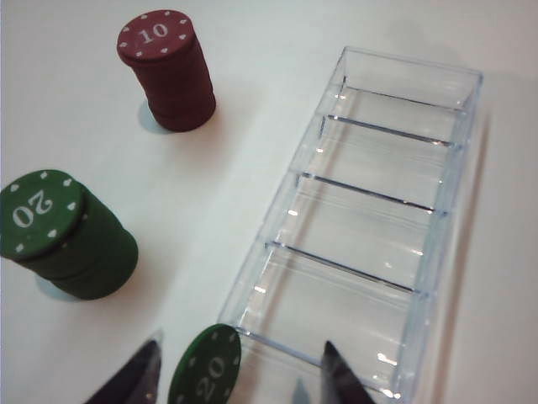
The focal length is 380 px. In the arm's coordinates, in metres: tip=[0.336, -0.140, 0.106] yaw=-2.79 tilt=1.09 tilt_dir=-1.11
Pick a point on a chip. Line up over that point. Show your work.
Chip: pixel (204, 379)
Spot straight below the gripper: (286, 393)
Gap right in the picture ≈ -0.025 m
Gap up in the picture ≈ 0.002 m
Picture right, in the arm's axes = (cos(yaw), sin(yaw)) = (cos(-2.79), sin(-2.79)) = (-0.939, -0.344)
Picture up, in the arm's axes = (-sin(yaw), cos(yaw)) = (0.344, -0.939)
Move = gap right × picture right + gap up × picture up = -0.025 × (-0.939, -0.344) + 0.002 × (0.344, -0.939) = (0.024, 0.007) m
New position = tip + move = (0.336, -0.140) + (0.024, 0.007) = (0.360, -0.133) m
Distance to move = √(0.024² + 0.007²) = 0.025 m
Lined up already (within 0.02 m)? 0.025 ≥ 0.02, so no
